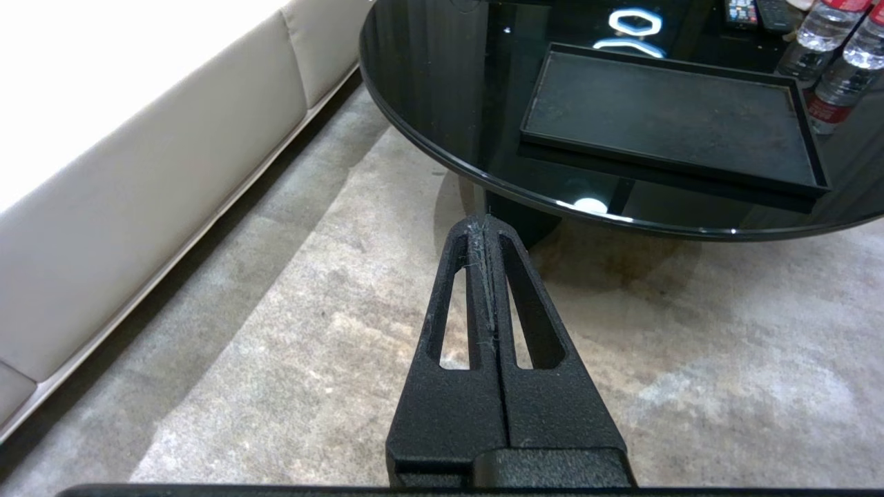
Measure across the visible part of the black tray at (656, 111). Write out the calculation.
True size ≈ 35.6 cm
Edges: (534, 90), (814, 140)
Size in the image = √((814 − 534)² + (140 − 90)²) = 284 px
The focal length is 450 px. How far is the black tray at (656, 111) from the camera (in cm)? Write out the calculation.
Distance from the camera = focal length × true size / size in the image = 450 × 35.6 / 284 = 56.4 cm
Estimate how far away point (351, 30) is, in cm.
119.8
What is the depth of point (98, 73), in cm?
74.4
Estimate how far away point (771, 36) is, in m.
0.744
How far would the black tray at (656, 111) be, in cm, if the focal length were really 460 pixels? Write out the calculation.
Distance from the camera = focal length × true size / size in the image = 460 × 35.6 / 284 = 57.7 cm
